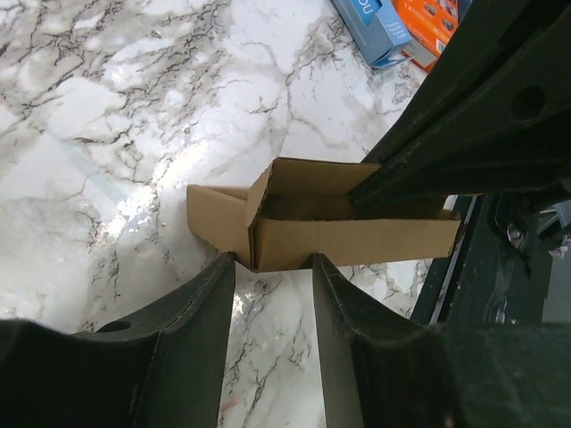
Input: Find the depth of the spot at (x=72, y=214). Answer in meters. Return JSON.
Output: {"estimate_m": 0.17}
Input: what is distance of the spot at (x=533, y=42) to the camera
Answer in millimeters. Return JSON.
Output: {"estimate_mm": 89}
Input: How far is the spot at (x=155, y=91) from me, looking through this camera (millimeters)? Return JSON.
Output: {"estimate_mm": 216}
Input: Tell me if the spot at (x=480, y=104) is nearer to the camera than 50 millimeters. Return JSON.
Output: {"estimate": false}
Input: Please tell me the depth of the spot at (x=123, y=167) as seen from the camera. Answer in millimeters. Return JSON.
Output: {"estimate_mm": 193}
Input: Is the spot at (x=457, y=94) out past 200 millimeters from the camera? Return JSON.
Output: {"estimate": false}
